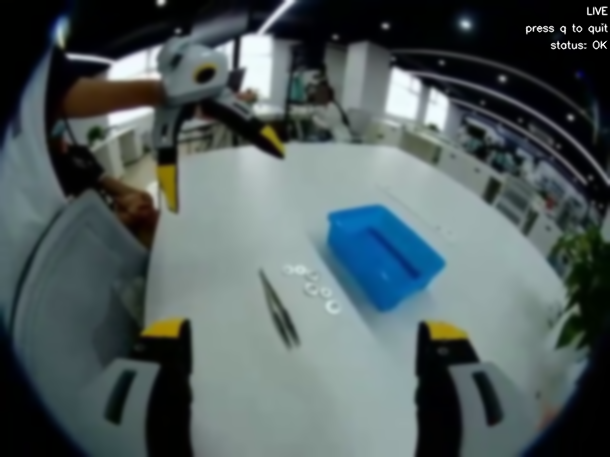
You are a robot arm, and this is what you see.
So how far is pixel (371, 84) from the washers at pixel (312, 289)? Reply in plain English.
Taking depth into account, pixel (371, 84) and the washers at pixel (312, 289) are 4.48 m apart.
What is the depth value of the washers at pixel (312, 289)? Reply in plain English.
Along the camera's viewing axis, the washers at pixel (312, 289) is 0.26 m out.
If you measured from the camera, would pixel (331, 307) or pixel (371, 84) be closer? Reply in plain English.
Pixel (331, 307) and pixel (371, 84) differ in depth, and the closer of them is pixel (331, 307).
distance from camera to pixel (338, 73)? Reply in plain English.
In camera coordinates, pixel (338, 73) has a depth of 3.52 m.
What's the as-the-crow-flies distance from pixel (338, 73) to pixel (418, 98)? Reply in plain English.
Straight-line distance, pixel (338, 73) to pixel (418, 98): 2.40 m.
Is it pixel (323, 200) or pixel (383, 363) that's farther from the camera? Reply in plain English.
Of pixel (323, 200) and pixel (383, 363), the more remote from the camera is pixel (323, 200).
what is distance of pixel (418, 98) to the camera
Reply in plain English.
Along the camera's viewing axis, pixel (418, 98) is 4.00 m out.
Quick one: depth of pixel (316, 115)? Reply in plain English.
In this image, the depth of pixel (316, 115) is roughly 2.14 m.
